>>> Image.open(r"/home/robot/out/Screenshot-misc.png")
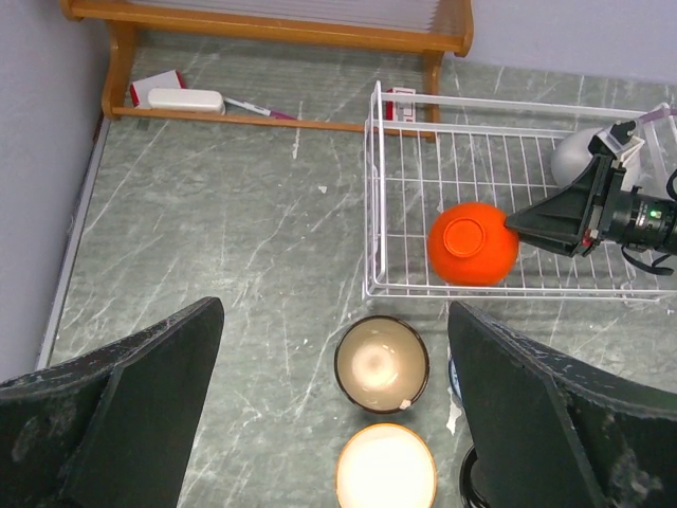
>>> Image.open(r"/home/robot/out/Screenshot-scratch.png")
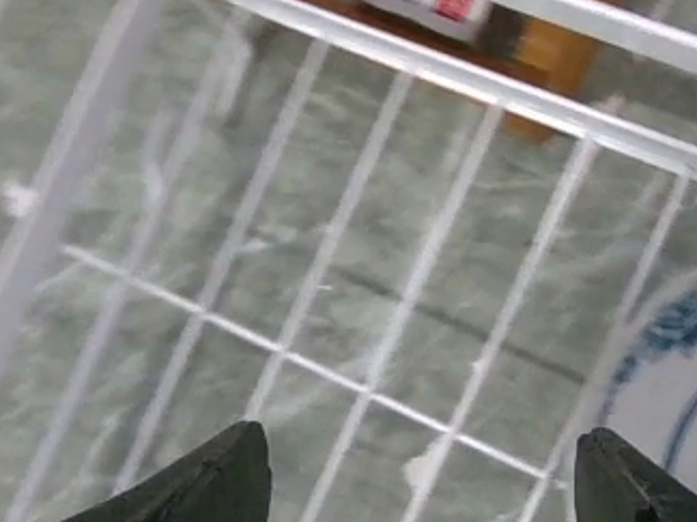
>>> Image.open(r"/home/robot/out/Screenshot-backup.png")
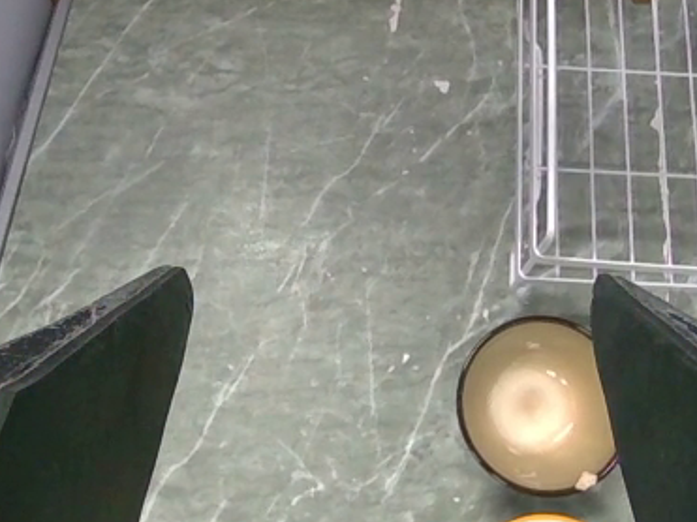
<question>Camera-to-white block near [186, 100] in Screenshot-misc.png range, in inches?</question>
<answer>23.4 in</answer>
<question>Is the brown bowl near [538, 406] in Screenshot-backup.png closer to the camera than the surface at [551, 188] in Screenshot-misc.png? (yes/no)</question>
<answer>yes</answer>
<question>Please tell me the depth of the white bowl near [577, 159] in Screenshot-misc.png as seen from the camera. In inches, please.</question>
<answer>22.5 in</answer>
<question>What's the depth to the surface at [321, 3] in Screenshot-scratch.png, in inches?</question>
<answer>11.1 in</answer>
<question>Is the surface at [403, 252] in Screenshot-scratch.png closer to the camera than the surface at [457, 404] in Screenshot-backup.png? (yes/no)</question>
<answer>yes</answer>
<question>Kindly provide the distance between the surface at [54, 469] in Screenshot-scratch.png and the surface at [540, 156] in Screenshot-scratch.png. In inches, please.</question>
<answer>7.8 in</answer>
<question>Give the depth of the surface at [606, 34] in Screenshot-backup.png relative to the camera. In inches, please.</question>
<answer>23.5 in</answer>
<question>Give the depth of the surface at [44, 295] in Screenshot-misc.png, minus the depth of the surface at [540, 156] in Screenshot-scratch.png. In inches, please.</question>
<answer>10.8 in</answer>
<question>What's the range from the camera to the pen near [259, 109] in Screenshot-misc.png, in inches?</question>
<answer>25.0 in</answer>
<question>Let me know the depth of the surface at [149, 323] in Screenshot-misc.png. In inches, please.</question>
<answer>20.8 in</answer>
